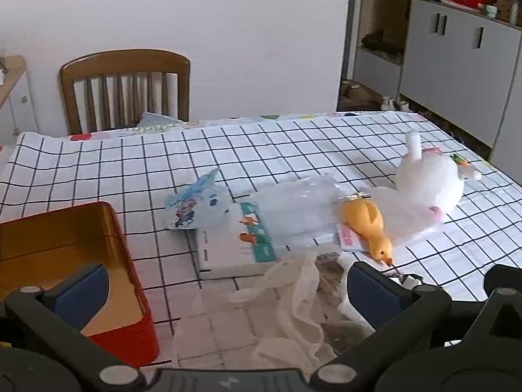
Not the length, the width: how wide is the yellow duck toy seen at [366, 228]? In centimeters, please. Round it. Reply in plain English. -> Measured across, the yellow duck toy seen at [366, 228] comes to 4 cm.
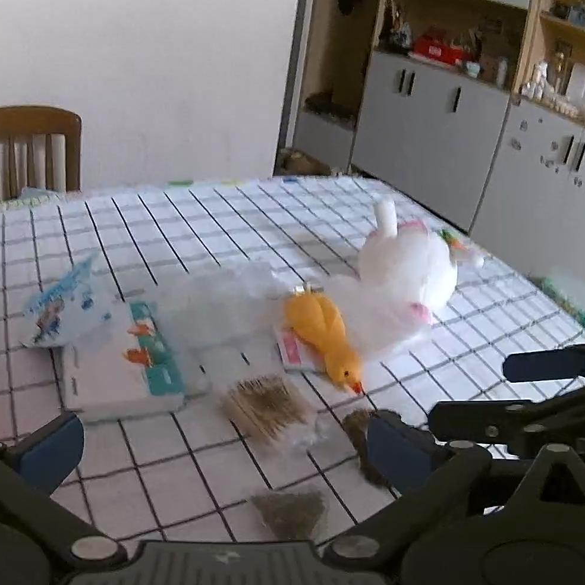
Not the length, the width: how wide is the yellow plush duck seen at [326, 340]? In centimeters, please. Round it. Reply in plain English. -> Measured across, the yellow plush duck seen at [326, 340] comes to 4 cm.
